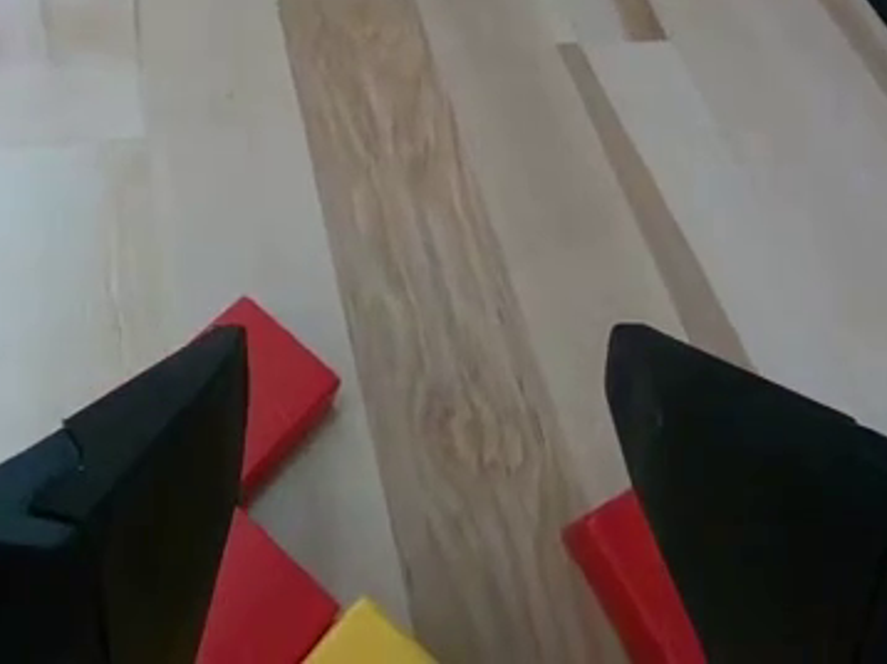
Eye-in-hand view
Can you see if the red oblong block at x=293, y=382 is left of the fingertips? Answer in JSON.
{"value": true}
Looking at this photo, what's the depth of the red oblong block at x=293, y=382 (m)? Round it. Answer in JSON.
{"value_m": 0.17}
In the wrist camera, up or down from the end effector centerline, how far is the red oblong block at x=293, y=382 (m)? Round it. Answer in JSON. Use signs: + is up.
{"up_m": -0.03}
